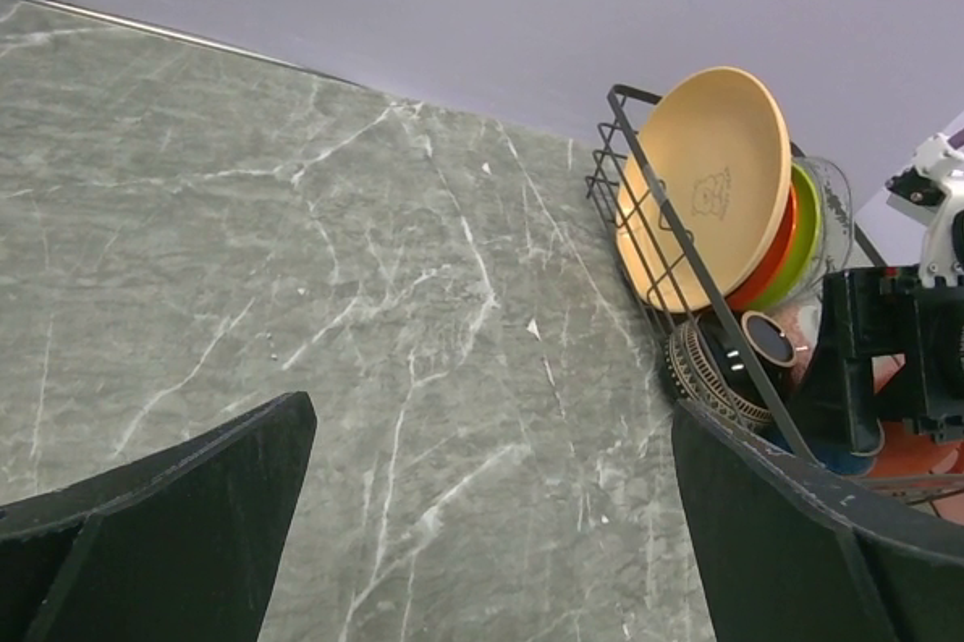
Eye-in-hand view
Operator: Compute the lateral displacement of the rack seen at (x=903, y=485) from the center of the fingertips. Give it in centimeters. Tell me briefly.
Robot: Maybe 29 centimetres right.
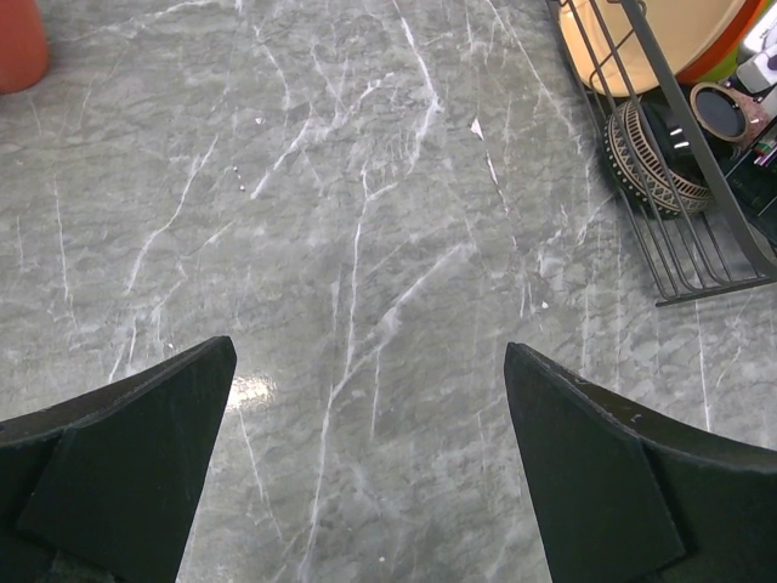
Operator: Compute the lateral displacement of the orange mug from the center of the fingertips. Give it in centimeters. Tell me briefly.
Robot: Maybe 23 centimetres left.
